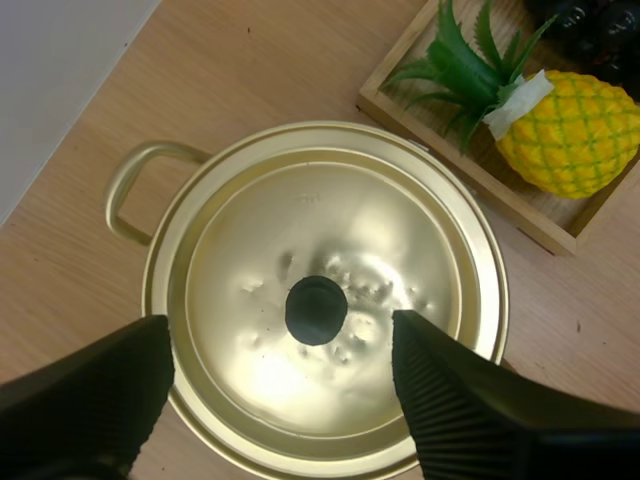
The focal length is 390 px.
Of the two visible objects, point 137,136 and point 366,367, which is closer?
point 366,367

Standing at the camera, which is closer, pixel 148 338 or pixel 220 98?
pixel 148 338

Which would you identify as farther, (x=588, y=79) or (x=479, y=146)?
(x=479, y=146)

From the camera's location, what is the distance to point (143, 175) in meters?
0.258

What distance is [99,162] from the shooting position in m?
0.259

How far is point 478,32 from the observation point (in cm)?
19.9

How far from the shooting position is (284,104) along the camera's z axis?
0.833 ft

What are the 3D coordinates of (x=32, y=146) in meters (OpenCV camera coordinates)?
(-0.185, -0.058, 0.242)

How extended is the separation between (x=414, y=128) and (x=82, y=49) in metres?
0.203

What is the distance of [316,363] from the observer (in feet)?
0.599

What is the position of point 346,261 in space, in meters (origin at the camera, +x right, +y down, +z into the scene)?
(0.009, 0.011, 0.182)

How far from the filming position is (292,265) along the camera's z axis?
0.183 metres

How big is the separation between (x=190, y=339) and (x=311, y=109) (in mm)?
158

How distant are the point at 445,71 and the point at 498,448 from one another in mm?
177

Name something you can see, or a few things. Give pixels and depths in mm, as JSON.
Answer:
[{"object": "lid", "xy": [400, 249], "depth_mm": 183}]

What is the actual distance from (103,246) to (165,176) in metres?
0.064

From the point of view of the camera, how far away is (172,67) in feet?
0.841

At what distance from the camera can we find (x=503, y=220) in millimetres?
250
